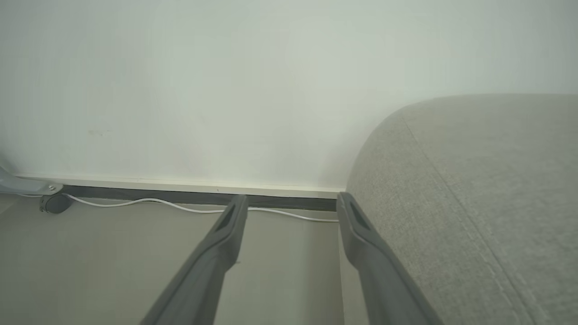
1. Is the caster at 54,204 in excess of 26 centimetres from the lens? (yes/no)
yes
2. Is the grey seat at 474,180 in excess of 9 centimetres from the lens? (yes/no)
yes
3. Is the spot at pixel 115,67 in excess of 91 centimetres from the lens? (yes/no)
no
